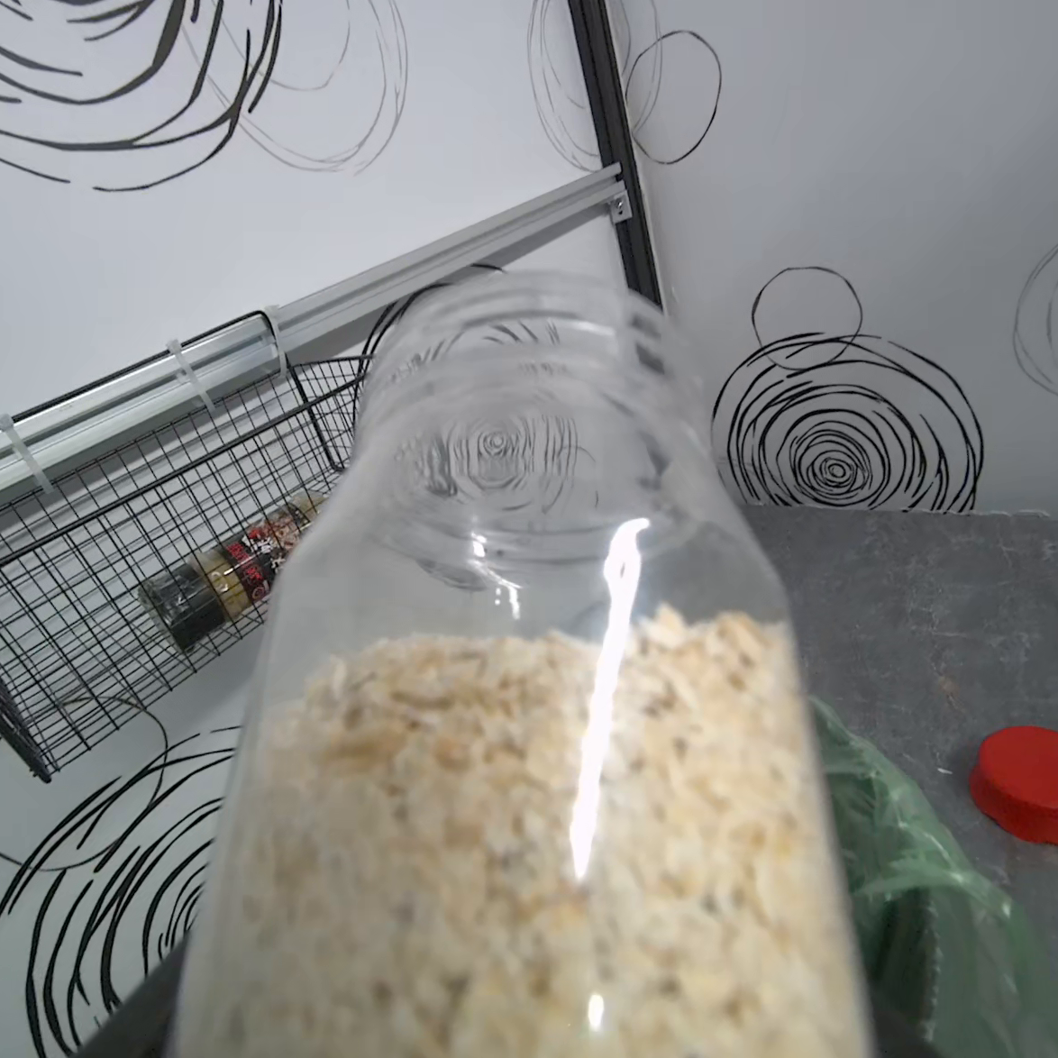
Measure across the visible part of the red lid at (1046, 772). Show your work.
Real size ≈ 7.1 cm
Opposite edges: (1035, 841), (1053, 731)
Apparent size = √((1053 - 1035)² + (841 - 731)²) = 111 px
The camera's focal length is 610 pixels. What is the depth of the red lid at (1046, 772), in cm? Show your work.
Depth = focal length · real size / apparent size = 610 · 7.1 / 111 = 39.0 cm
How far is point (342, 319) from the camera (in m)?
0.485
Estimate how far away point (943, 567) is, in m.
0.609
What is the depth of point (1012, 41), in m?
0.505
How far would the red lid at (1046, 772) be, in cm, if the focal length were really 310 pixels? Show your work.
Depth = focal length · real size / apparent size = 310 · 7.1 / 111 = 19.8 cm
